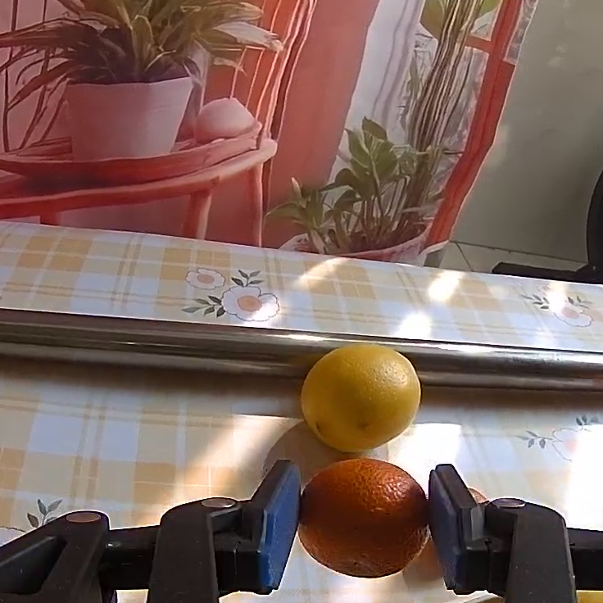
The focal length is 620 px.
The yellow citrus at (360, 396) is roughly 6.0 cm across.
The distance from the long metal pole at (74, 340) to the yellow citrus at (360, 396) is 15.5 cm.
